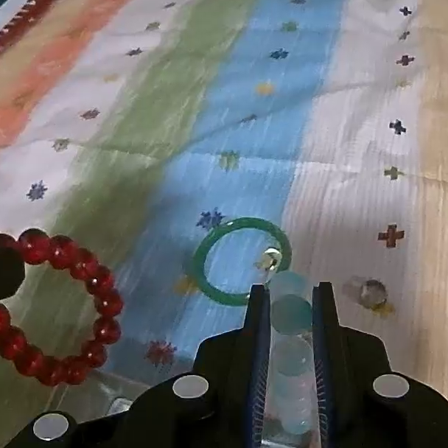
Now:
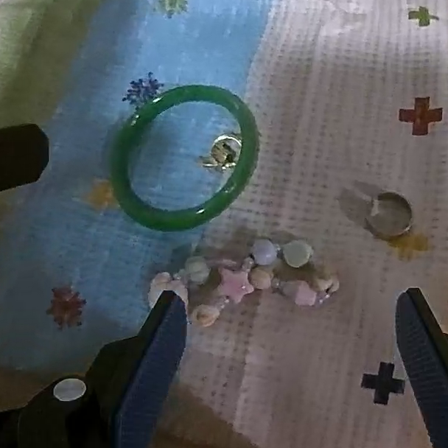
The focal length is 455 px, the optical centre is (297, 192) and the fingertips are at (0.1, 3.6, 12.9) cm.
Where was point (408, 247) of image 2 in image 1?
[384, 311]
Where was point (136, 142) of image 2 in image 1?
[209, 253]
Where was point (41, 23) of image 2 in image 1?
[125, 164]
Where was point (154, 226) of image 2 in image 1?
[224, 303]
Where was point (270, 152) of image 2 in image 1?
[298, 260]
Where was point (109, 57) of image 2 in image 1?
[182, 196]
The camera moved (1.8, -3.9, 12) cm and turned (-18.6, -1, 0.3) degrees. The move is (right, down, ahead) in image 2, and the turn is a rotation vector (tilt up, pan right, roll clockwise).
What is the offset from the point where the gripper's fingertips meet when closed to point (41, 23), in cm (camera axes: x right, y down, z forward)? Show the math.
Match in image 1: (125, 164)
Lens distortion: too large to triangulate
Depth ≈ 25.3 cm
Right of the camera ≈ -17.1 cm
Down from the camera ≈ -11.3 cm
Offset = (right, down, depth) − fingertips = (-17.1, -11.3, 25.3) − (0.1, 3.6, 12.9) = (-17.2, -14.9, 12.4) cm
Between the fingers? no
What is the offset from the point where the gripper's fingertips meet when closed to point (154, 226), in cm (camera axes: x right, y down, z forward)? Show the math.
Match in image 1: (224, 303)
Lens distortion: small
With the camera's turn undone = (224, 303) rotated by (18.6, 1, -0.3) degrees = (234, 153)
Parallax in x = 234 − 154 = 80 px
Pixels from centre = 234 − 297 = -63 px
Depth = (focal length × move right − pixels from centre × move ahead) ÷ parallax = (455 × 1.8 − (-63) × 12) ÷ 80 = (819 − (-756)) ÷ 80 = 1575 ÷ 80 = 19.7 cm
Right of the camera ≈ -6.5 cm
Down from the camera ≈ 1.5 cm
Offset = (right, down, depth) − fingertips = (-6.5, 1.5, 19.7) − (0.1, 3.6, 12.9) = (-6.6, -2.1, 6.8) cm
Between the fingers? no
